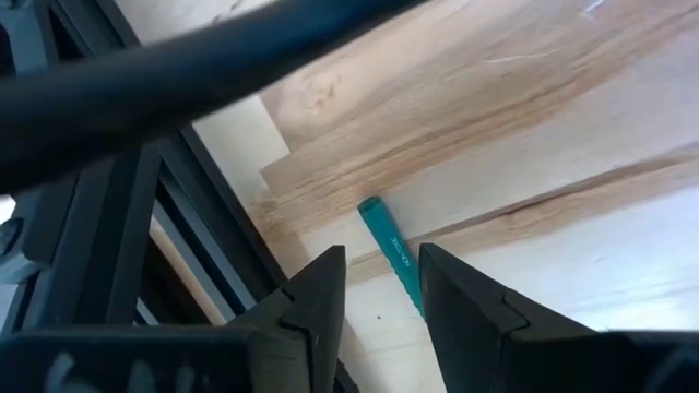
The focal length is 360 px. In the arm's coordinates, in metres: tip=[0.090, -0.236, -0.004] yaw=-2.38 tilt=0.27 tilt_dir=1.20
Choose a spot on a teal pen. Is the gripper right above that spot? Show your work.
Teal pen: at (384, 240)
Going straight down, the gripper lands at: (387, 250)
Offset right in the picture ≈ -0.001 m
Offset up in the picture ≈ 0.004 m
Picture right, in the arm's axes = (cos(yaw), sin(yaw)) = (cos(-2.38), sin(-2.38)) = (-0.724, -0.690)
Picture up, in the arm's axes = (-sin(yaw), cos(yaw)) = (0.690, -0.724)
Move = offset right · picture right + offset up · picture up = -0.001 · (-0.724, -0.690) + 0.004 · (0.690, -0.724) = (0.003, -0.002) m
New position = tip + move = (0.090, -0.236) + (0.003, -0.002) = (0.093, -0.238) m
Length of the move = √(0.003² + (-0.002)²) = 0.004 m
Lined up (within 0.02 m)? 0.004 < 0.02, so yes
